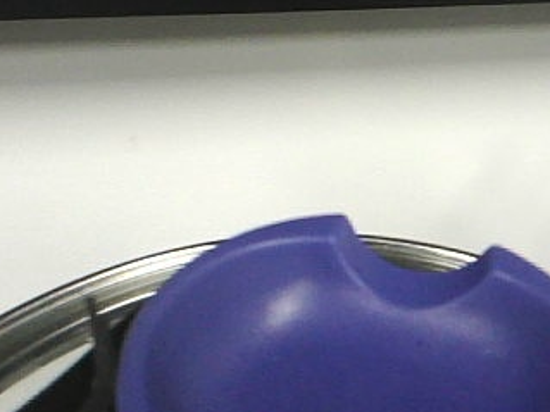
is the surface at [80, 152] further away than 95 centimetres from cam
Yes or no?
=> no
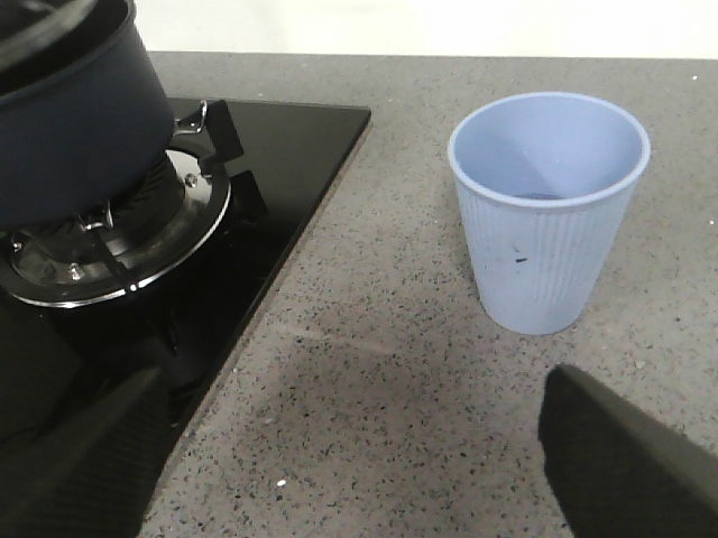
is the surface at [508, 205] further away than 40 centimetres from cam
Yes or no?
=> no
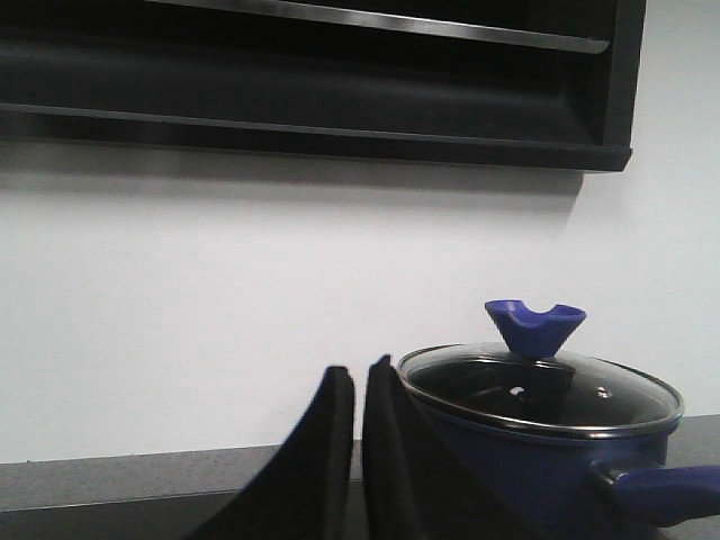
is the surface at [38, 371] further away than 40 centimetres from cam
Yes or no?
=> yes
